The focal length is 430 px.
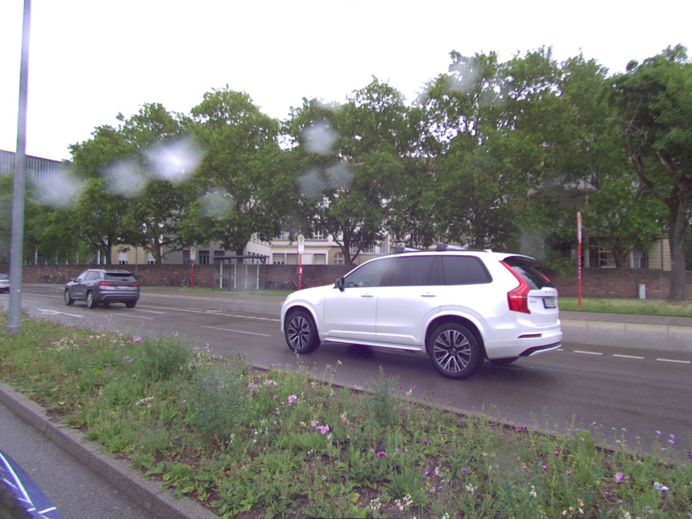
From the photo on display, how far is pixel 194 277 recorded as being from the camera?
42.5 m

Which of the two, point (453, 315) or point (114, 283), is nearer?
point (453, 315)

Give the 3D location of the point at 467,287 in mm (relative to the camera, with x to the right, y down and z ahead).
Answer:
(1627, 362, 5740)

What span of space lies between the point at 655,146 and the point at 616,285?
51.1 ft

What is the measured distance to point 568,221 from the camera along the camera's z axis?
37700mm

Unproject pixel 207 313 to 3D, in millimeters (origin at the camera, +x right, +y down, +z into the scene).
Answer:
(-5799, 2197, 18297)

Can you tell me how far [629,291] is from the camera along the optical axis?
4556 mm

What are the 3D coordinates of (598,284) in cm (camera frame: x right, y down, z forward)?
(286, 28, 484)

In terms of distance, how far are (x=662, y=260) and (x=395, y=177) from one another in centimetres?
3423

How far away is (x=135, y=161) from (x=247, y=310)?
29.6 metres

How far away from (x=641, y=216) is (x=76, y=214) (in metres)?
46.4

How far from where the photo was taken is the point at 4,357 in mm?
6810

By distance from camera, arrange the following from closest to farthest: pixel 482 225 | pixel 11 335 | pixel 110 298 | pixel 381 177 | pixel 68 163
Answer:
pixel 11 335 < pixel 110 298 < pixel 381 177 < pixel 482 225 < pixel 68 163

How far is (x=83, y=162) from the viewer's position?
38.9 metres

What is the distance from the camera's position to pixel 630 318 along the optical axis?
4565 mm

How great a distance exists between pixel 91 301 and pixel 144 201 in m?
20.1

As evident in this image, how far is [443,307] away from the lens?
230 inches

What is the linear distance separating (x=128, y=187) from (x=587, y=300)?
1553 inches

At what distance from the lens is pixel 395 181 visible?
32.0 metres

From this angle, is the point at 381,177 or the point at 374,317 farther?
the point at 381,177

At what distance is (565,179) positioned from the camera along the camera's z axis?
38383 millimetres

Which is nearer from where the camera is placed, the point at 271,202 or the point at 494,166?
the point at 494,166

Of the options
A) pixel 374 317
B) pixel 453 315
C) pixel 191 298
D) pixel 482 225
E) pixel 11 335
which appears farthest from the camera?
pixel 482 225
